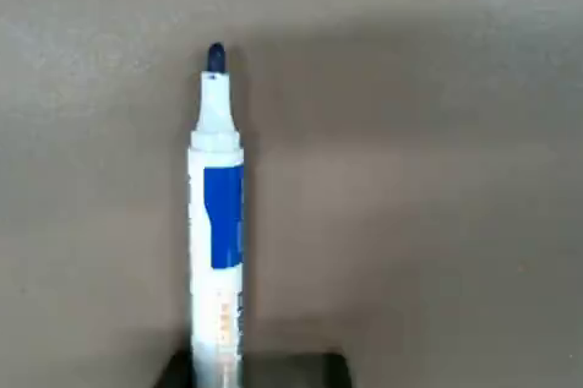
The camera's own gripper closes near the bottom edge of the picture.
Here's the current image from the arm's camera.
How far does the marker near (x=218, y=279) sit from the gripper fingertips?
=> Looks like 4.5cm.
